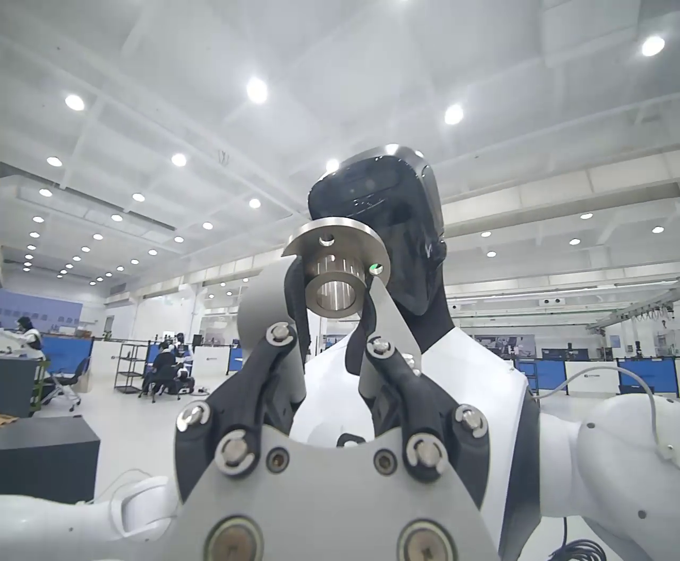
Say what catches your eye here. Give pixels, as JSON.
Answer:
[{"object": "round hub", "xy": [336, 268]}]

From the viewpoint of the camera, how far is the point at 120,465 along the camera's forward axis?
2241 mm

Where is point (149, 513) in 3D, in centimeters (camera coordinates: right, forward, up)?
(-30.0, 38.2, -38.0)

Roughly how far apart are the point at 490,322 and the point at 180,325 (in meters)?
7.811

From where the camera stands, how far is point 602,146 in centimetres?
322.9

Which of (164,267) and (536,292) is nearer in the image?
(536,292)

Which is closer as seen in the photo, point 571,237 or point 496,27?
point 496,27

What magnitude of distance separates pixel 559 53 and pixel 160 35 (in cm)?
412.5

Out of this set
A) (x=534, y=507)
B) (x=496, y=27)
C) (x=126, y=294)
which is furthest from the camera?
(x=126, y=294)

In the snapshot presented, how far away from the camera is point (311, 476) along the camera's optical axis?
57 millimetres

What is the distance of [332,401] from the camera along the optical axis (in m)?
0.278

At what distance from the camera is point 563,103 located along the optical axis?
2790 millimetres

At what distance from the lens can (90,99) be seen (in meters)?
2.893

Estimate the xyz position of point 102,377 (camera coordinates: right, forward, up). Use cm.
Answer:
(-436.8, 459.7, -178.6)

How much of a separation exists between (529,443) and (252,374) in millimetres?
266

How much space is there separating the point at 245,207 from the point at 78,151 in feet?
8.754

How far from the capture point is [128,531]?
355 mm

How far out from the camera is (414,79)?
8.955 feet
